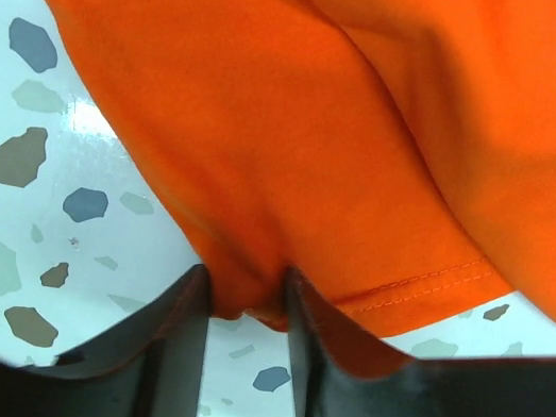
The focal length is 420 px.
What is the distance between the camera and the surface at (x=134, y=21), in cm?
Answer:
Its depth is about 11.5 cm.
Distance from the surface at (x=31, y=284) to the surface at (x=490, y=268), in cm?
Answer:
I'd say 16.7 cm.
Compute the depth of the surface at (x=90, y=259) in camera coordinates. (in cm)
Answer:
Roughly 14.6 cm from the viewpoint.
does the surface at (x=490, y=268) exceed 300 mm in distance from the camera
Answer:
No.
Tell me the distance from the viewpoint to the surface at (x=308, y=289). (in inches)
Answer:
Close to 4.5 in.
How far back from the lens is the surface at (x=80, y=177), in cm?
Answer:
The depth is 13.5 cm.
